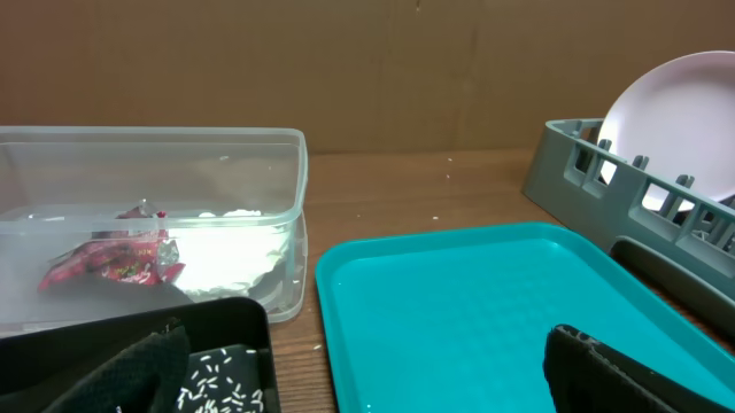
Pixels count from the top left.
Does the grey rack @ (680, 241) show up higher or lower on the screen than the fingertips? Higher.
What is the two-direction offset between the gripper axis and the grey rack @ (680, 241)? 0.295 m right and 0.110 m down.
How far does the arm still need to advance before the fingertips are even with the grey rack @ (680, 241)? 0.230 m.
